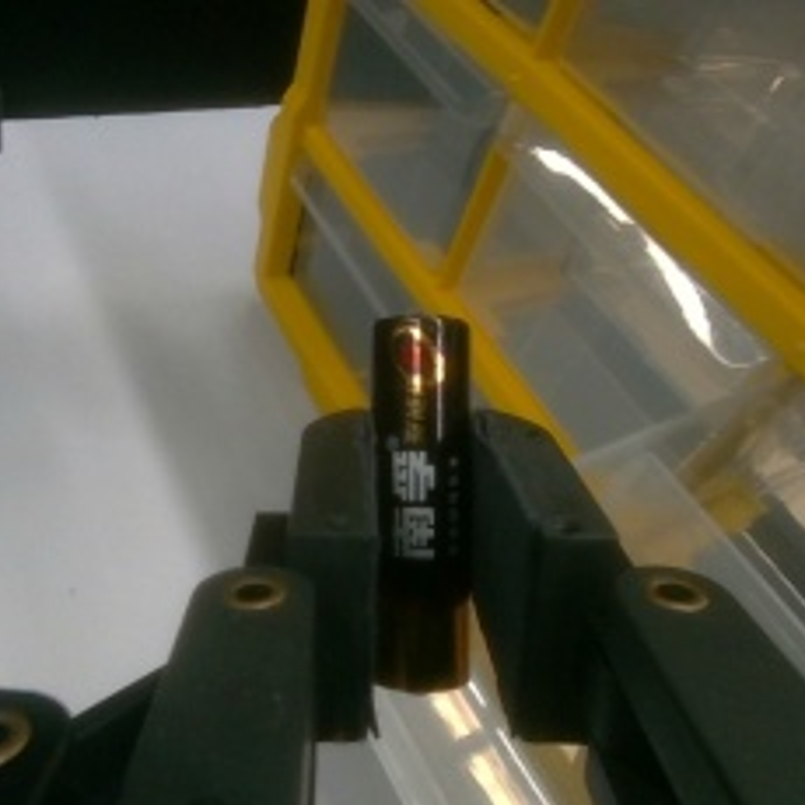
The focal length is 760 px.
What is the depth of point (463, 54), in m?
0.258
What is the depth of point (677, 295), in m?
0.206
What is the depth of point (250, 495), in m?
0.367
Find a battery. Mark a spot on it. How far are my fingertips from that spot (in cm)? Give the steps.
Where the fingertips would meet: at (408, 464), depth ≈ 11.2 cm
Battery: at (418, 358), depth ≈ 9.4 cm
Ahead = object depth - fingertip depth = 9.4 - 11.2 = -1.8 cm
Right of the fingertips ≈ 0.0 cm
Down from the fingertips ≈ -1.4 cm
Total distance = √(ahead² + right² + down²) = √((-1.8)² + 0.0² + (-1.4)²) = 2.3 cm
